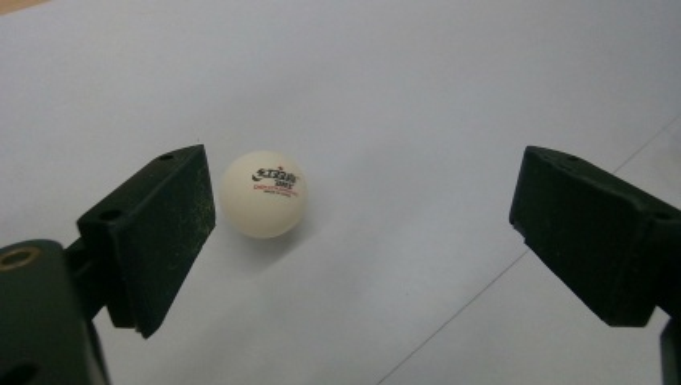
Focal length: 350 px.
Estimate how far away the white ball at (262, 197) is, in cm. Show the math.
Actual size ≈ 3.7 cm
Edge pixels: (262, 151), (262, 238)
Size in the image = 238 − 151 = 87 px
Depth = focal length × actual size ÷ size in the image = 350 × 3.7 ÷ 87 = 14.9 cm
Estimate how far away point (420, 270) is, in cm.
17.2
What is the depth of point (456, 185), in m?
0.195
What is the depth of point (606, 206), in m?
0.070
